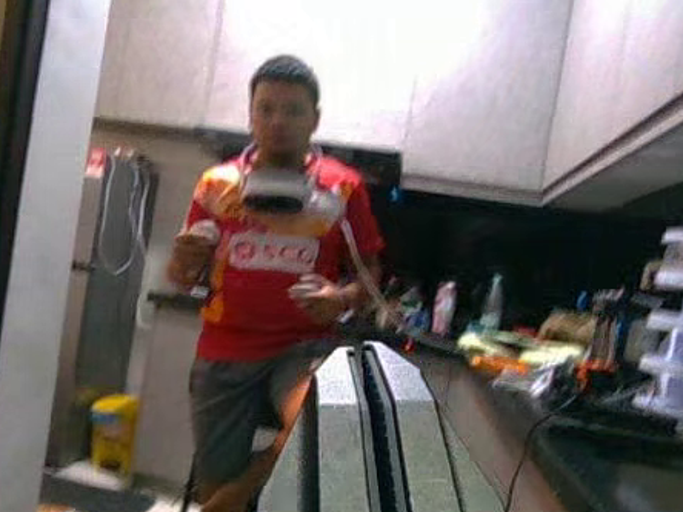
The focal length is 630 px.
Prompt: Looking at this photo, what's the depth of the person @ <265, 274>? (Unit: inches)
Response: About 52.2 inches

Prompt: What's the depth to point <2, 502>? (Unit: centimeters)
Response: About 109.2 centimeters

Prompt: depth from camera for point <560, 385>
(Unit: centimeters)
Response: About 112.0 centimeters

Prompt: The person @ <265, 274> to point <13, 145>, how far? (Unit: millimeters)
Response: About 547 millimeters

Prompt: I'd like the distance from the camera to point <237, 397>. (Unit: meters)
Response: About 1.308 meters

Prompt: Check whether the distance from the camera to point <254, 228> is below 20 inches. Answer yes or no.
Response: No

